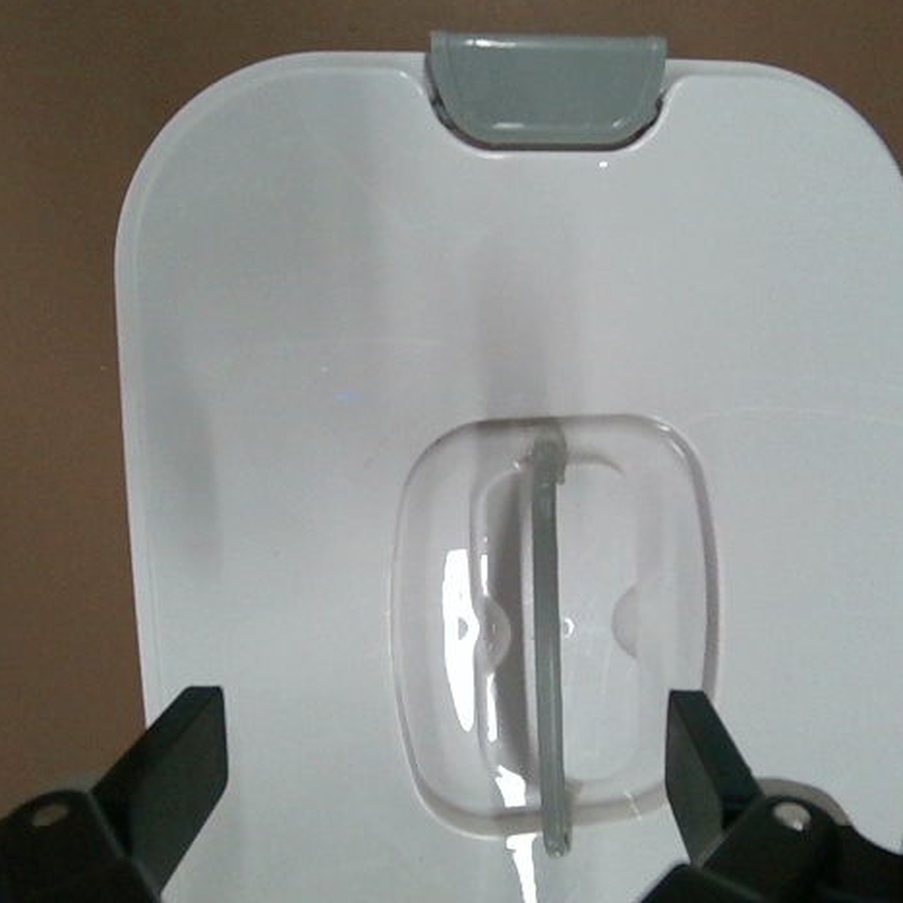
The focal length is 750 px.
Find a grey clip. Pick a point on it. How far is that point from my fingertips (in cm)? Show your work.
Where the fingertips would meet: pixel (446, 730), depth: about 16.4 cm
Grey clip: pixel (511, 91), depth: about 20.1 cm
Ahead = object depth - fingertip depth = 20.1 - 16.4 = 3.7 cm
Right of the fingertips: about 1.5 cm
Down from the fingertips: about -15.8 cm
Total distance = sqrt(ahead^2 + right^2 + down^2) = sqrt(3.7^2 + 1.5^2 + (-15.8)^2) = 16.3 cm
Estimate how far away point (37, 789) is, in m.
0.345
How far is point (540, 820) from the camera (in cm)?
22.7
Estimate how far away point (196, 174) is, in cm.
19.8
